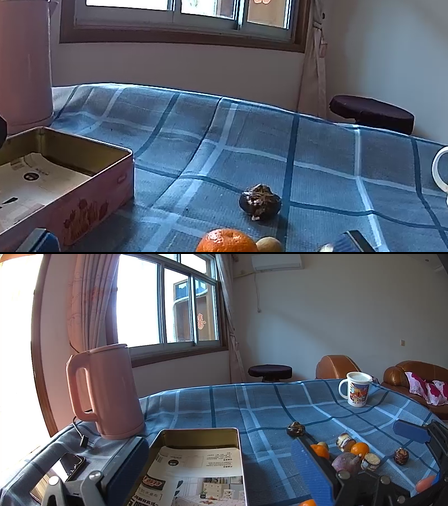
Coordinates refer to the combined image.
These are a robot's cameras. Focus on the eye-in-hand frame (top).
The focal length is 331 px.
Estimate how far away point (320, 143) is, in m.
0.478
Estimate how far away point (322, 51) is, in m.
2.341
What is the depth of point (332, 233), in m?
0.307
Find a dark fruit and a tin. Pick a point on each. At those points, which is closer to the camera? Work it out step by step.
Dark fruit: pixel (260, 202), depth ≈ 31.6 cm
Tin: pixel (96, 202), depth ≈ 28.2 cm
Depths: 28.2 < 31.6
Closer: tin
